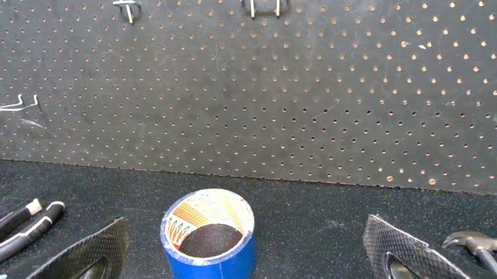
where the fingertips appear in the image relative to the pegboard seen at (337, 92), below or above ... Below.
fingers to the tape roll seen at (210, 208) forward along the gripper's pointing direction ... 5.4 inches.
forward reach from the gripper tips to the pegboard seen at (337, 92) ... 8.7 inches.
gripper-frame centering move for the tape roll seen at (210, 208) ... Left by 1.7 inches and down by 4.8 inches.
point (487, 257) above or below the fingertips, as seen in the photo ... Below.
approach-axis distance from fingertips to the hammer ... 3.7 inches.
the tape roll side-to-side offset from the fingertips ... Left by 1.7 inches.
